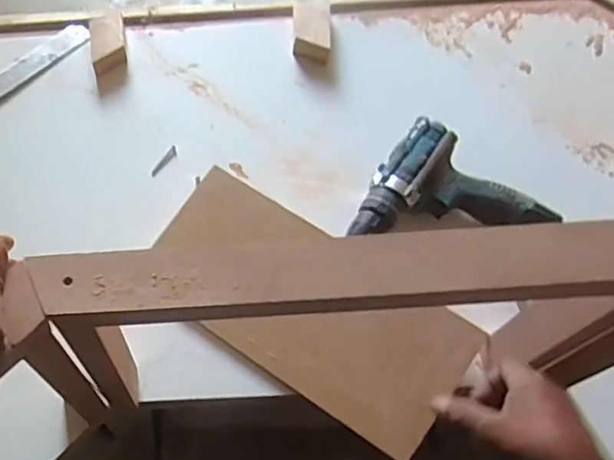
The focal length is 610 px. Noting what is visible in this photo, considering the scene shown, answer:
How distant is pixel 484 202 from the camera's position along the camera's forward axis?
0.780 meters

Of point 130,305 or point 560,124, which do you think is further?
point 560,124

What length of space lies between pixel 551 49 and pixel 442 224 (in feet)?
1.143

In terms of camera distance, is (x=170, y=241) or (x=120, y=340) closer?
(x=120, y=340)

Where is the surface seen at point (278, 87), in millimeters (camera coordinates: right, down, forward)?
(-50, -194, 879)

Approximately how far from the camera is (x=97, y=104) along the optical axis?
0.832m

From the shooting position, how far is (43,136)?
2.595 feet

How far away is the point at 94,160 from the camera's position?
0.787 metres

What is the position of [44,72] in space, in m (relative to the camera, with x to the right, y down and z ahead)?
(-0.381, -0.226, 0.845)

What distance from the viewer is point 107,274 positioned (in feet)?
1.328

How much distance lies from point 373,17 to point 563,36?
0.265m

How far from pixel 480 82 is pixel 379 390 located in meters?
0.469

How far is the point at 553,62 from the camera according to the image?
0.950 m

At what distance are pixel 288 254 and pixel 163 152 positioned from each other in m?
0.434

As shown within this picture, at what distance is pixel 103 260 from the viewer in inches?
16.00

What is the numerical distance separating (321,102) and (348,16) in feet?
0.530

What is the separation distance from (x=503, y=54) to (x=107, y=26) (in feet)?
1.822

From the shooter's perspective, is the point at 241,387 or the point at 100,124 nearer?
the point at 241,387

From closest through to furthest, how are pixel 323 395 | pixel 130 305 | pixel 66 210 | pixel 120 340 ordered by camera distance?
1. pixel 130 305
2. pixel 120 340
3. pixel 323 395
4. pixel 66 210

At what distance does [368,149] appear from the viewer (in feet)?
2.761

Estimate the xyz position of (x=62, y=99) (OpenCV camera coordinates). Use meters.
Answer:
(-0.346, -0.183, 0.825)

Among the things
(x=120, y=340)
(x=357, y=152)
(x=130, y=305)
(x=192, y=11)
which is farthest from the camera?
(x=192, y=11)

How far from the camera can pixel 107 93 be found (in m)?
0.843
